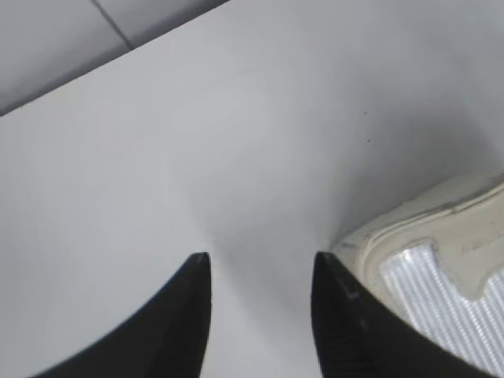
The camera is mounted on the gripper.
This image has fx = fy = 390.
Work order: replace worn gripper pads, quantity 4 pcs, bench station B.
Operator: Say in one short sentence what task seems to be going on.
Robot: A gripper seems to be moving over a surface near an object, but the exact task isn't clear.
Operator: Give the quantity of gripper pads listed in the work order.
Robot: 4 pcs
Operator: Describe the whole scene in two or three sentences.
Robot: A mostly bare, pale grey surface fills the view, with a darker strip beyond its edge at the top left. A beige object with a ribbed grey section is partly visible at the lower right. Two blurry black gripper fingers reach in from the bottom.
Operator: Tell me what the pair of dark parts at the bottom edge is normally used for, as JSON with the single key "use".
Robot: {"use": "gripping and holding objects"}
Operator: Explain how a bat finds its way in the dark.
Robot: Most bats use echolocation, making high-pitched calls and listening for the echoes.
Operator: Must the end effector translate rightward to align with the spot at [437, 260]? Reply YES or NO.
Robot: YES
